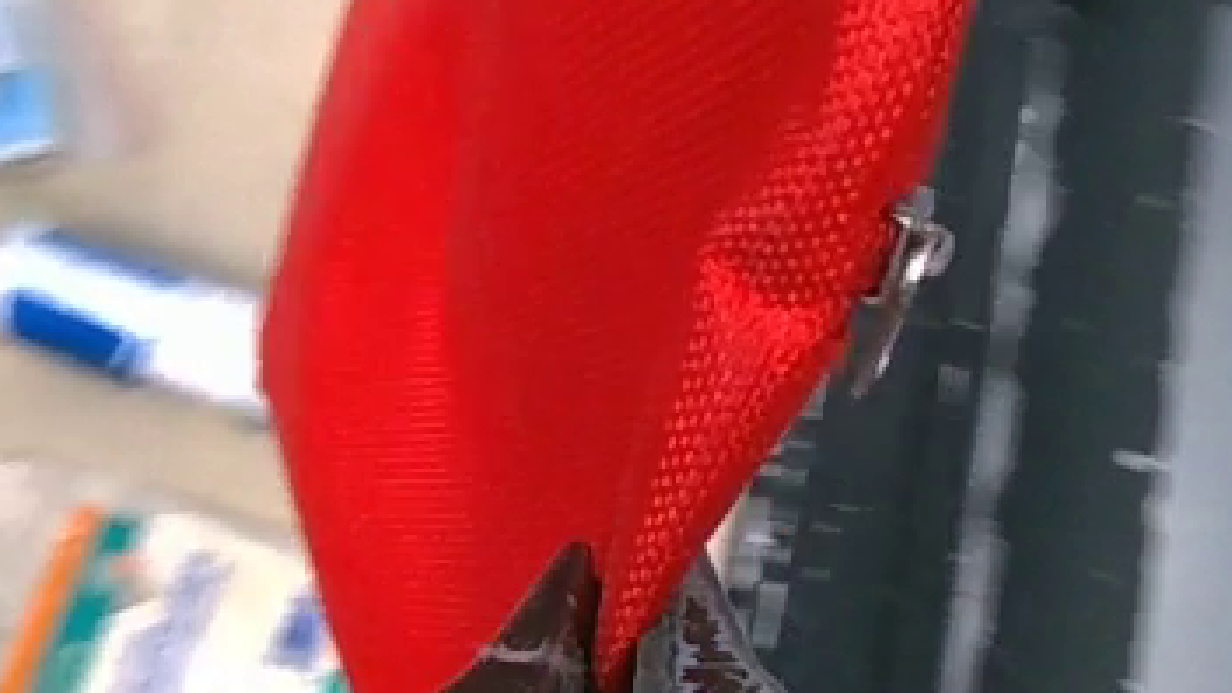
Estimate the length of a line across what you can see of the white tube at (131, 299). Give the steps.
True size ≈ 3.2 cm
Edges: (106, 377), (146, 257)
Size in pixels = √((146 - 106)² + (377 - 257)²) = 126 px
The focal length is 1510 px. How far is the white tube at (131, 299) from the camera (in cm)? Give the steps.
Distance from the camera = focal length · true size / size in pixels = 1510 · 3.2 / 126 = 38.3 cm
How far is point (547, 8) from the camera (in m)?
0.131
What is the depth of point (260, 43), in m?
0.431
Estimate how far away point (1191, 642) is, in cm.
40.8
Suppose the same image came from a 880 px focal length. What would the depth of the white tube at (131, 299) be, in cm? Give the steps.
Distance from the camera = focal length · true size / size in pixels = 880 · 3.2 / 126 = 22.3 cm
